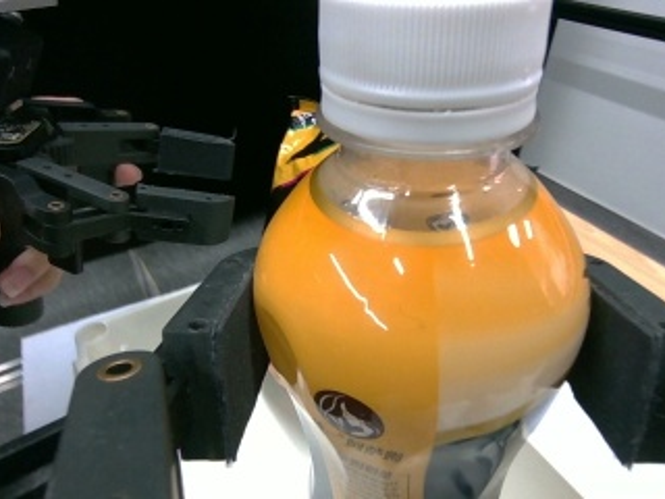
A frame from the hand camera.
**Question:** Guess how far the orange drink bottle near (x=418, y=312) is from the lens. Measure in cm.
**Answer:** Around 6.2 cm

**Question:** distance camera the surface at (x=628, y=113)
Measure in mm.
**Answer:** Around 1289 mm

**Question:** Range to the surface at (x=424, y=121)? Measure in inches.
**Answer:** Around 2.3 in

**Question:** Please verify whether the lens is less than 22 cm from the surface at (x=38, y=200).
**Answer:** Yes

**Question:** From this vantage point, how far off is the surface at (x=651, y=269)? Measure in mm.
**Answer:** Around 457 mm

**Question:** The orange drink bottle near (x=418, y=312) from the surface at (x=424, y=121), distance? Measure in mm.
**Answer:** Around 26 mm

